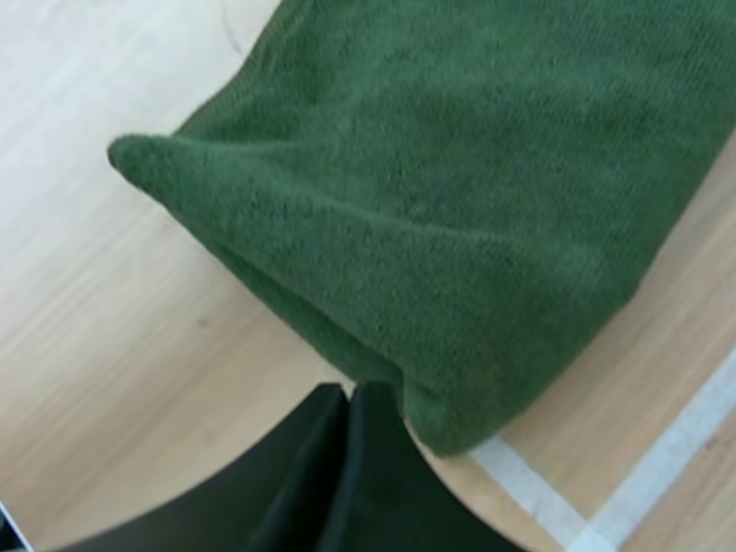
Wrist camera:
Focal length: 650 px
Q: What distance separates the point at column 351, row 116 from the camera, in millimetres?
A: 242 millimetres from the camera.
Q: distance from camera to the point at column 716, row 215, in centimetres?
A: 23.5 centimetres from the camera.
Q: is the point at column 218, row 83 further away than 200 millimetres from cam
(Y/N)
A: Y
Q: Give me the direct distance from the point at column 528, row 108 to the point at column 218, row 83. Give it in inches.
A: About 5.9 inches apart.
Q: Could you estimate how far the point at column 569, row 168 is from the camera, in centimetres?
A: The depth is 21.7 centimetres.
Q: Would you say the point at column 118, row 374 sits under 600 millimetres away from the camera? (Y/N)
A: Y
